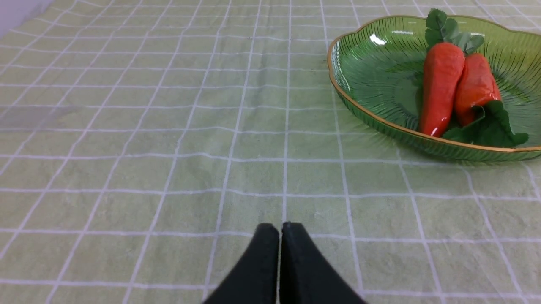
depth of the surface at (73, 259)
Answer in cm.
25.8 cm
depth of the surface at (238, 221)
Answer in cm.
27.8 cm
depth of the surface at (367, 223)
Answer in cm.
27.5 cm
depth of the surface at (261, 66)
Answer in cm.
45.2 cm
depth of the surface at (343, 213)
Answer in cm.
28.2 cm
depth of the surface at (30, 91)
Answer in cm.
42.0 cm
